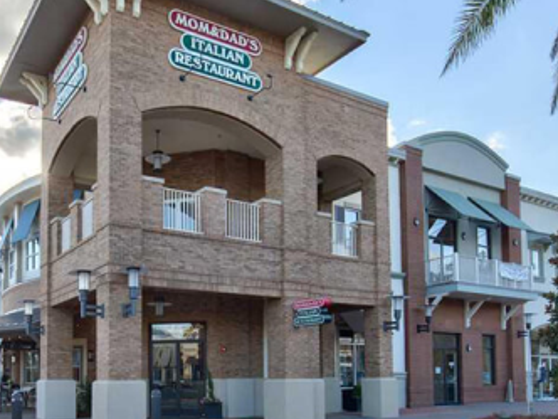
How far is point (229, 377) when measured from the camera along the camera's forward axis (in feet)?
69.0

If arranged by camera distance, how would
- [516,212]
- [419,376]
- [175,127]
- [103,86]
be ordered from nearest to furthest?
1. [103,86]
2. [175,127]
3. [419,376]
4. [516,212]

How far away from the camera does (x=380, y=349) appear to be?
21.8 meters

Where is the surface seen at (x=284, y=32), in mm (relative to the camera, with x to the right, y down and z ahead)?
(135, -4392, 20318)

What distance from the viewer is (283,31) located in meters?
20.2

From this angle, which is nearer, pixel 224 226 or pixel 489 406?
pixel 224 226

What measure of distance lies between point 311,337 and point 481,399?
35.5 ft

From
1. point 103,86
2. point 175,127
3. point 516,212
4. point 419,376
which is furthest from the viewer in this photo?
point 516,212

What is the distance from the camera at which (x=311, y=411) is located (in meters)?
19.3

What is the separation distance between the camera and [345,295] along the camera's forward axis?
2131cm

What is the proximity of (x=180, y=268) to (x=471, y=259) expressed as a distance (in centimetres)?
1300

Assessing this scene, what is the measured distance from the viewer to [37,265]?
2802 centimetres

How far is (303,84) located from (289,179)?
2687 millimetres

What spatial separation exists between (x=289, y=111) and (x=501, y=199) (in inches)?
521

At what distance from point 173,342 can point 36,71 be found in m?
8.26

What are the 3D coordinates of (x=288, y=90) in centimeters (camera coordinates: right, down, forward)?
(22, -296, 2027)

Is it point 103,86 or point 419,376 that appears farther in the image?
point 419,376

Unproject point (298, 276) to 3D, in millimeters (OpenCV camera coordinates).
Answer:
(439, 1585, 19394)

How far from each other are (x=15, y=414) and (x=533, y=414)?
13.4m

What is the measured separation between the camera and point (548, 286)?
3275cm

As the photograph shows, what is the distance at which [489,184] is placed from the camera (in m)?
29.8

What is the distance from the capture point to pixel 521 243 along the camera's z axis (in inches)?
1216

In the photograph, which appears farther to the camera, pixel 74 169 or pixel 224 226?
pixel 74 169
